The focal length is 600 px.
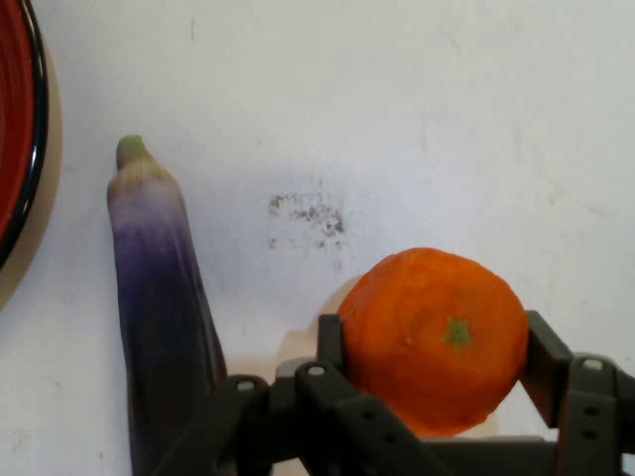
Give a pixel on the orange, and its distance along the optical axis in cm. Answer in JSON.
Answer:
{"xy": [437, 338], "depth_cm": 15.6}

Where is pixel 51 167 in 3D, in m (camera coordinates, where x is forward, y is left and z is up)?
(0.269, 0.118, 0.031)

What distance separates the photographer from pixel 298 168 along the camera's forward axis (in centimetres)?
27.2

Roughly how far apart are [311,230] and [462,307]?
0.389ft

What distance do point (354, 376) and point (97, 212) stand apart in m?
0.156

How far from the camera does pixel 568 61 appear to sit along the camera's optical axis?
28.0 centimetres

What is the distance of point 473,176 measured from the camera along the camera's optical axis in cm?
27.4

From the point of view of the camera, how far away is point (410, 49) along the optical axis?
27.9 cm

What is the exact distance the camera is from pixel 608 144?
0.277 m

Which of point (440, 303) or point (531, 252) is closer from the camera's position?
point (440, 303)

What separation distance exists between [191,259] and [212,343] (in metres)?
0.035

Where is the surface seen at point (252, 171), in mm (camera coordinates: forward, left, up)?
(271, 30, 30)

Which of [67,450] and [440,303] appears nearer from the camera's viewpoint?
[440,303]

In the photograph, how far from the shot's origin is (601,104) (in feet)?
0.914

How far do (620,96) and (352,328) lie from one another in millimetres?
193

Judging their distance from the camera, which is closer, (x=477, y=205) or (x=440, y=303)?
(x=440, y=303)

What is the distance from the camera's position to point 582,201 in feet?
0.898

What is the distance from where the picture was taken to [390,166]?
27.3 cm

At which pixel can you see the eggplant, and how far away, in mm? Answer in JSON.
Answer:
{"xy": [160, 308], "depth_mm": 234}
